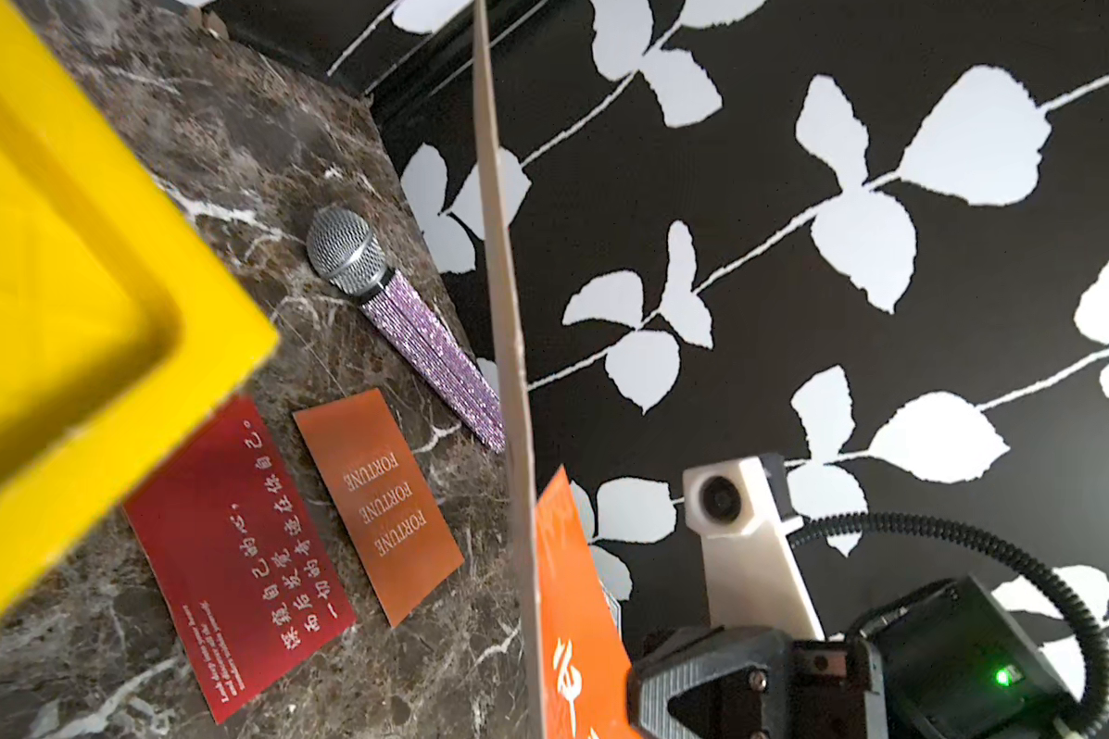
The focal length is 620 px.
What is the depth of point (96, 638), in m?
0.255
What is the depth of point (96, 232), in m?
0.065
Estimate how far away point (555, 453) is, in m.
0.717
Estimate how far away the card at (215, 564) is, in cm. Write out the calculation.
Actual size ≈ 8.8 cm
Opposite edges: (161, 589), (310, 521)
Size in the image = √((310 - 161)² + (589 - 521)²) = 164 px
Depth = focal length × actual size / size in the image = 620 × 8.8 / 164 = 33.3 cm
